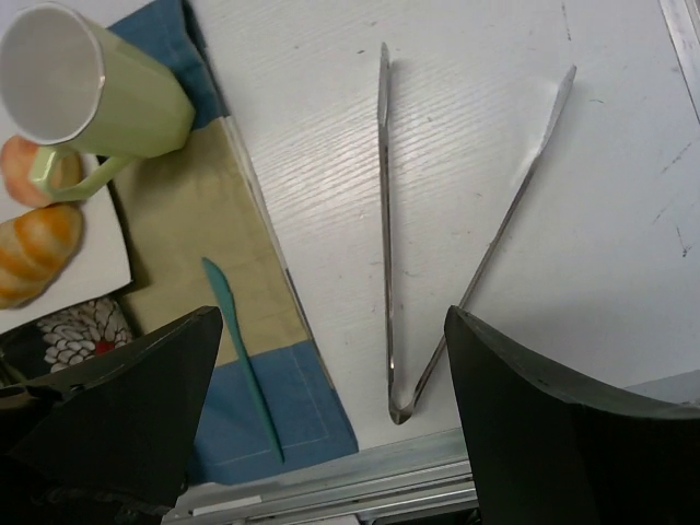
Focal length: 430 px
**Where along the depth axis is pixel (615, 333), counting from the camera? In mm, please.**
Roughly 302 millimeters from the viewpoint.

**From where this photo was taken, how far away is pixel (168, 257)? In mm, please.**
Pixel (168, 257) sits about 368 millimeters away.

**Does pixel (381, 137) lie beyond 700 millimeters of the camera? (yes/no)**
no

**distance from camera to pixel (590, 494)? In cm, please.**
Somewhere near 6.4 centimeters.

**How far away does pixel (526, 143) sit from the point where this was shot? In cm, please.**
Close to 30.3 centimeters.

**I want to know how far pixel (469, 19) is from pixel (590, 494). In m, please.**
roughly 0.323 meters

